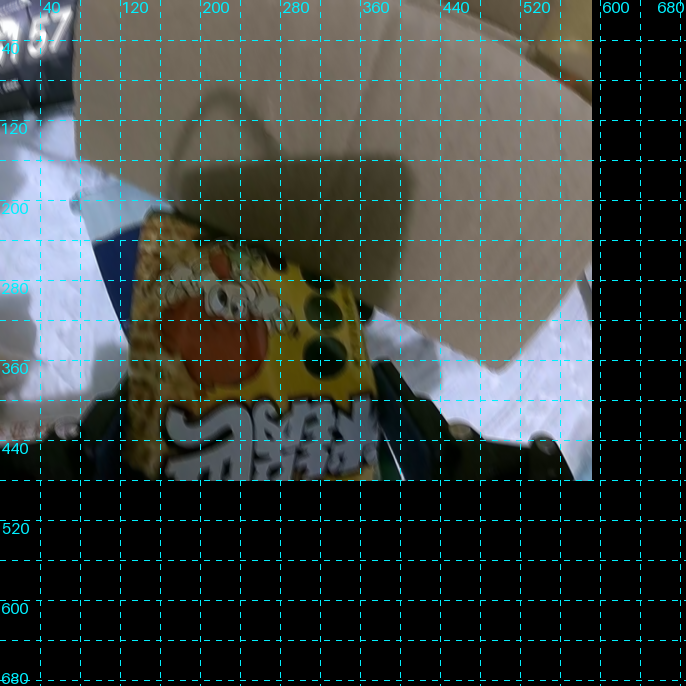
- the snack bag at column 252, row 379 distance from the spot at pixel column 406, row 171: 8.2 centimetres
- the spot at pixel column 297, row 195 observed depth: 12.5 centimetres
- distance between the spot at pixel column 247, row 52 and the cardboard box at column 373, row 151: 5.6 centimetres
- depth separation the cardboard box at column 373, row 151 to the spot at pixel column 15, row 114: 12.8 centimetres
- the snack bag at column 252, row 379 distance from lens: 8.9 centimetres
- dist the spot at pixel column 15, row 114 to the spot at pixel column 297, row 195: 33.6 centimetres
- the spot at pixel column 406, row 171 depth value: 10.3 centimetres
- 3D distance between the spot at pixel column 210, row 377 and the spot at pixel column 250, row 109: 9.2 centimetres
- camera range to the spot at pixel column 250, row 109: 11.3 centimetres
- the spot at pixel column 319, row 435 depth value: 8.6 centimetres
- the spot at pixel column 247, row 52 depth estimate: 10.1 centimetres
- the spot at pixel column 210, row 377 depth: 8.5 centimetres
